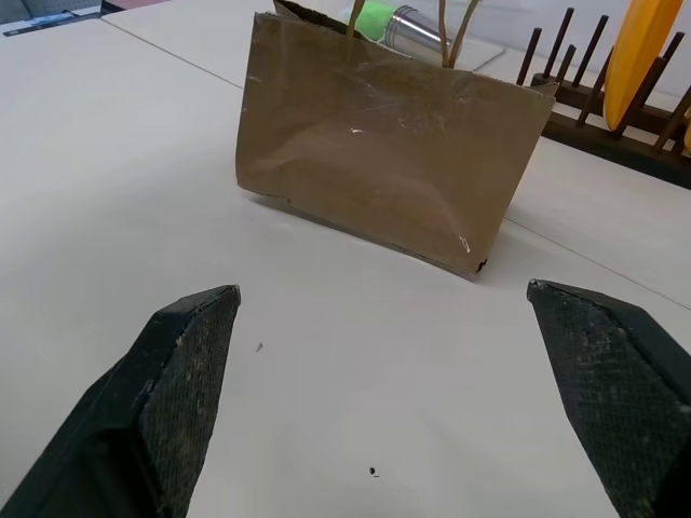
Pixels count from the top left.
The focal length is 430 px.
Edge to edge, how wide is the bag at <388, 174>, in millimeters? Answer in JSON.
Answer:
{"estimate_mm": 120}
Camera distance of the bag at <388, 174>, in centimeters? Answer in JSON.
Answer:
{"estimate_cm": 28.3}
